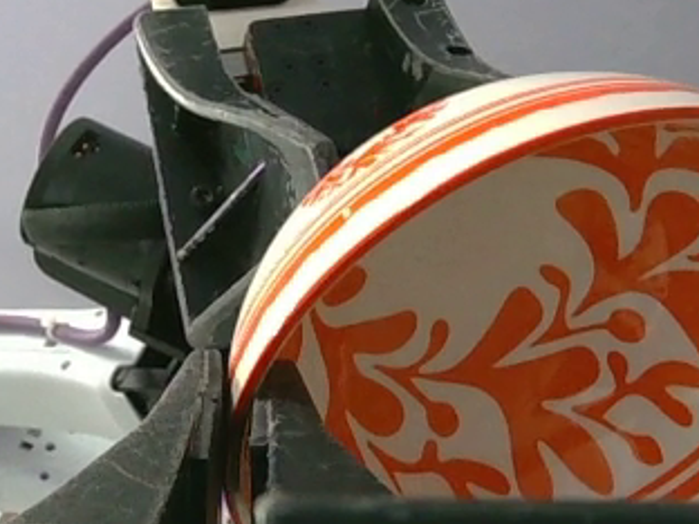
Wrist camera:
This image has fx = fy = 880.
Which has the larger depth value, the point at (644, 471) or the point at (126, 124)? the point at (126, 124)
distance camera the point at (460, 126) roughly 12.9 cm
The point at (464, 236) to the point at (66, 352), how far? roughly 30.3 cm
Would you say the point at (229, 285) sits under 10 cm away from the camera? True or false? false
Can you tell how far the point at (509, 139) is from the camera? roughly 12.1 cm
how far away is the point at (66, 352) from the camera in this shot roughly 41.9 cm
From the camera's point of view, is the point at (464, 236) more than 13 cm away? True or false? true
